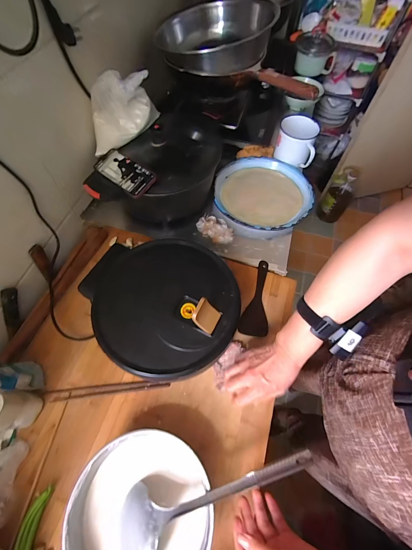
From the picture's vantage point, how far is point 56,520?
17.90 inches

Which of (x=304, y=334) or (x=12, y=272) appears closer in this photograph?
(x=304, y=334)

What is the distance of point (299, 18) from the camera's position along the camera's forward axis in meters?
1.06

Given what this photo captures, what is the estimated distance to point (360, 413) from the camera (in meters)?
0.34

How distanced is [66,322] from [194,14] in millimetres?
969

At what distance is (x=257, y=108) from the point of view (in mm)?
1071

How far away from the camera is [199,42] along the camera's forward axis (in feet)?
2.80

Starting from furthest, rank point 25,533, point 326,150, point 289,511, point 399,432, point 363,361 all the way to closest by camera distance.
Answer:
1. point 326,150
2. point 289,511
3. point 25,533
4. point 363,361
5. point 399,432

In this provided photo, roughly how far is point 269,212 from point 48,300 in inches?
25.66

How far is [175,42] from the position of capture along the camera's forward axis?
0.77 metres

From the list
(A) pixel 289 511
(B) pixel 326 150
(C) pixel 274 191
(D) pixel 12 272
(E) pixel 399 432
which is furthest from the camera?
(B) pixel 326 150

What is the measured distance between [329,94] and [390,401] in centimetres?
142.3

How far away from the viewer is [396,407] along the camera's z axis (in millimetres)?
294

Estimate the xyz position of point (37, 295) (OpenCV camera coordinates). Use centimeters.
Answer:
(-41.3, 5.1, 62.2)

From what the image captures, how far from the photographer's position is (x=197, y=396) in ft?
1.77

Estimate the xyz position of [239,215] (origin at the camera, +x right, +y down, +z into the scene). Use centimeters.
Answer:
(10.1, -17.9, 76.1)

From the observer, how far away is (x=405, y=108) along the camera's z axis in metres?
1.21

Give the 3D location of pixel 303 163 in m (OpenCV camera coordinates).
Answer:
(0.328, -0.375, 0.852)

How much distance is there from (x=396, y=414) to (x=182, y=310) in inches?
13.70

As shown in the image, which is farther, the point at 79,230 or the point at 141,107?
the point at 79,230

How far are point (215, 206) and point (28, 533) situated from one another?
0.80 m

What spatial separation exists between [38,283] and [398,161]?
76.37 inches

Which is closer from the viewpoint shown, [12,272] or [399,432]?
[399,432]
